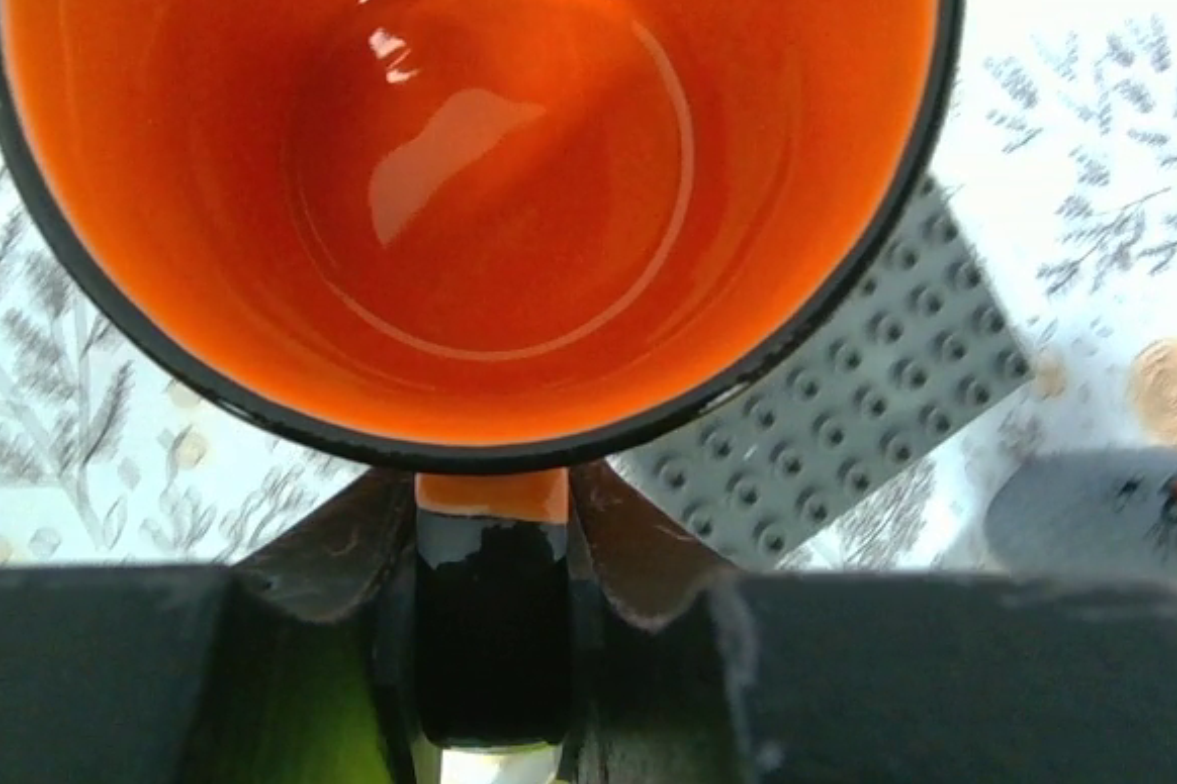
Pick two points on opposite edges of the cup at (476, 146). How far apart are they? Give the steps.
Real size ≈ 8.2 cm
Endpoints: (3, 146), (931, 146)
Apparent size = 931 − 3 = 928 px
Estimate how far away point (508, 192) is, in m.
0.14
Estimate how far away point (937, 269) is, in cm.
26.2
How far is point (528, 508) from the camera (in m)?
0.10
